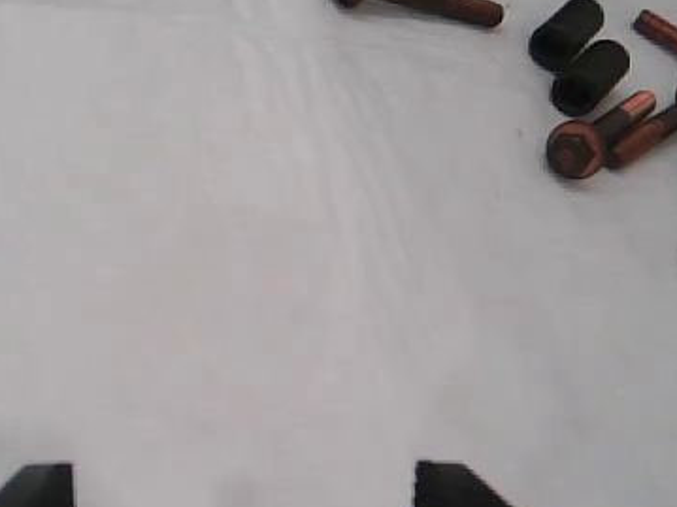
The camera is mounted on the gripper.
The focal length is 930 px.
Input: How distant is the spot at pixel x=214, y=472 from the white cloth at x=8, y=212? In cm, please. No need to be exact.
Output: roughly 9 cm
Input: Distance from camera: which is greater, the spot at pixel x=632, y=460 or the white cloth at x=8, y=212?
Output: the spot at pixel x=632, y=460
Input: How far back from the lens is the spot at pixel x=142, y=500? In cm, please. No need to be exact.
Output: roughly 20 cm
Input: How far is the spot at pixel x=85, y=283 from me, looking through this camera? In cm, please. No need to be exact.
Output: roughly 23 cm
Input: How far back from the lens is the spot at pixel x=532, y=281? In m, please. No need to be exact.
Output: roughly 0.30 m
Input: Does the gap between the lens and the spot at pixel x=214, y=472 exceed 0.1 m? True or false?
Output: true
